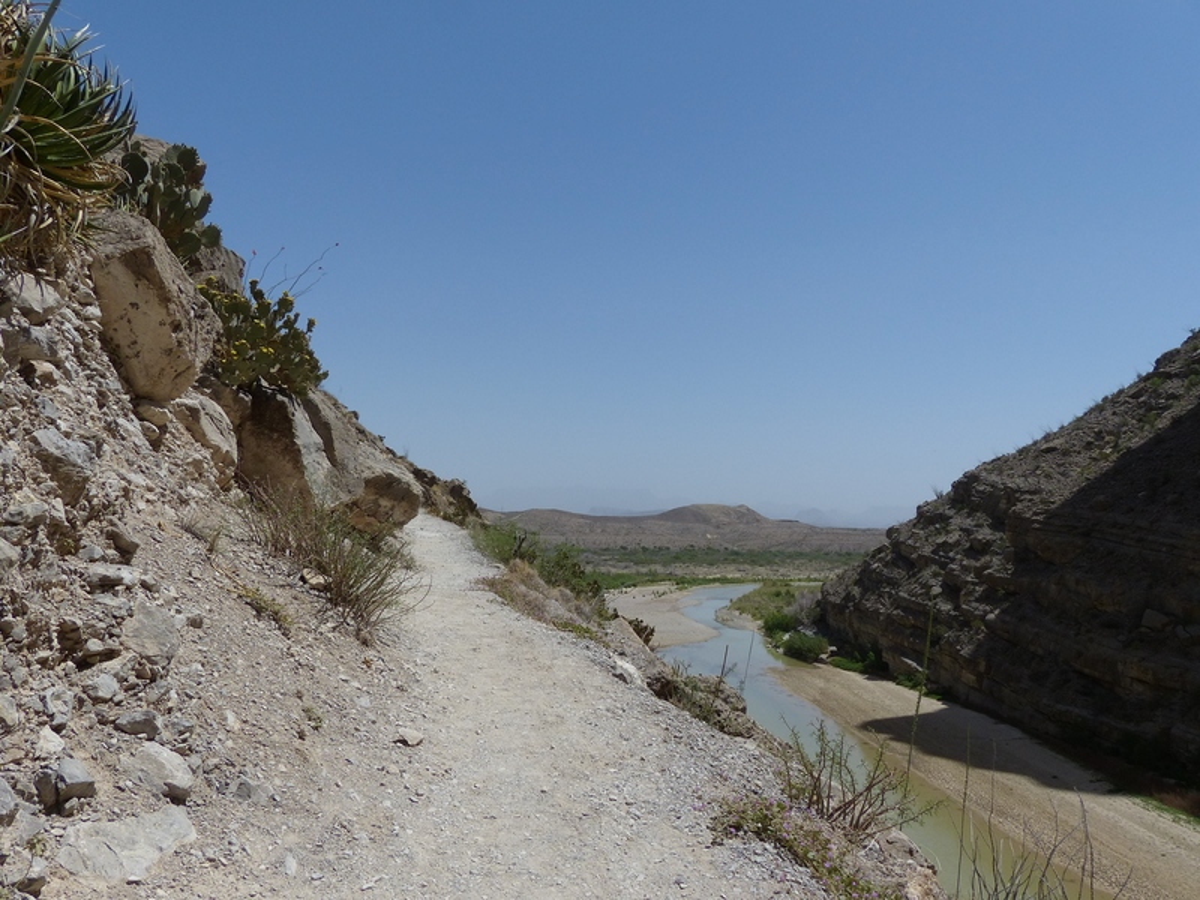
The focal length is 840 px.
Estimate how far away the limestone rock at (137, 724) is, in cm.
419.9
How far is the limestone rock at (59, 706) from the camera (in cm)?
384.4
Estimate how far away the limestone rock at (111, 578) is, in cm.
480.7
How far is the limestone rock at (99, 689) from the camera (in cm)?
417.6
